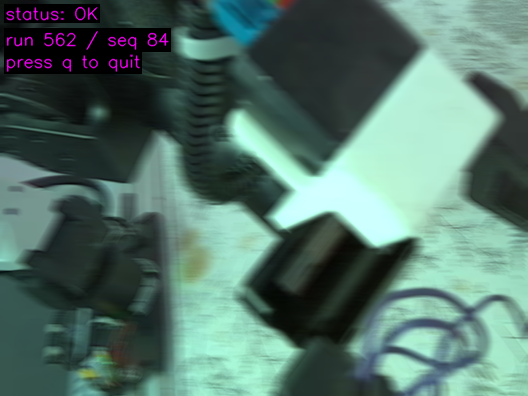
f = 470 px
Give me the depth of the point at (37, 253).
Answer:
46 cm
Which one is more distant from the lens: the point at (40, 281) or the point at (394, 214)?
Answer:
The point at (40, 281)
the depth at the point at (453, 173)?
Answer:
10 cm
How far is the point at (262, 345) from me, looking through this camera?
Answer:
47 cm
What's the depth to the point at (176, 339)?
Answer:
54 cm
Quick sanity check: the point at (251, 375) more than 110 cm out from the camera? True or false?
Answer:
False
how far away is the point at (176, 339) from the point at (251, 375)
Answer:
11 cm
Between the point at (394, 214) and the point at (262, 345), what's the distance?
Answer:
39 cm
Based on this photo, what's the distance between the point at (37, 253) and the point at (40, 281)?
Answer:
4 cm
